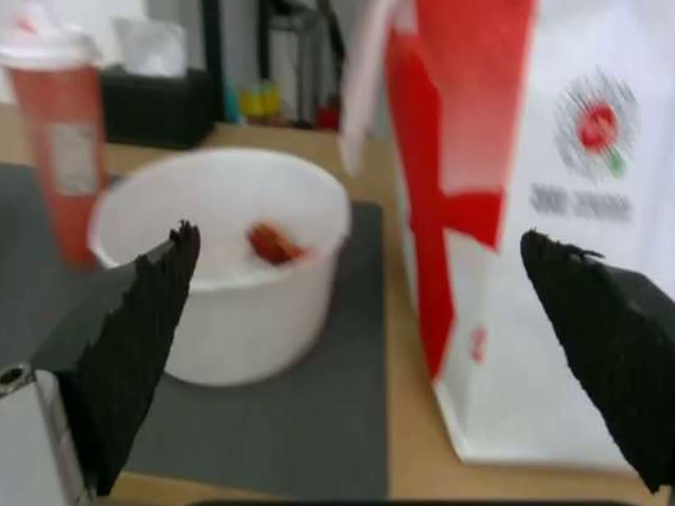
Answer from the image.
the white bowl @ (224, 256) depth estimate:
48.3 centimeters
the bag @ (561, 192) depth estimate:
24.4 centimeters
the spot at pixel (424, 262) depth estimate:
31.8 centimeters
